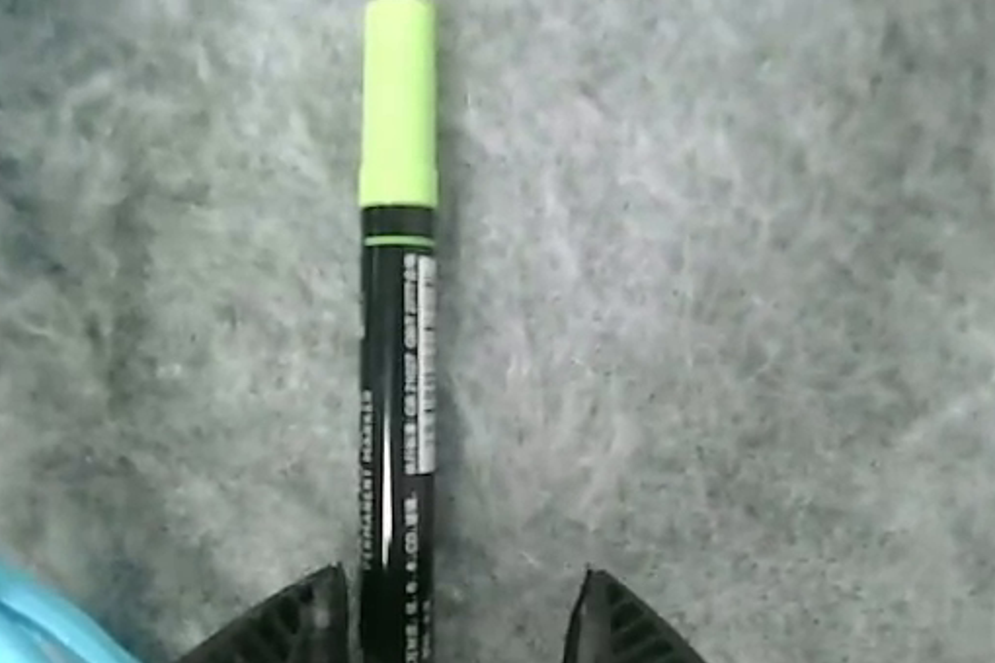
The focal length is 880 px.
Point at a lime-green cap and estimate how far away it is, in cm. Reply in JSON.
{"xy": [400, 78], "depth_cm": 12.2}
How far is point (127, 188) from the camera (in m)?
0.125
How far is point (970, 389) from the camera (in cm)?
13.6
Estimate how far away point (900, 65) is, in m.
0.130
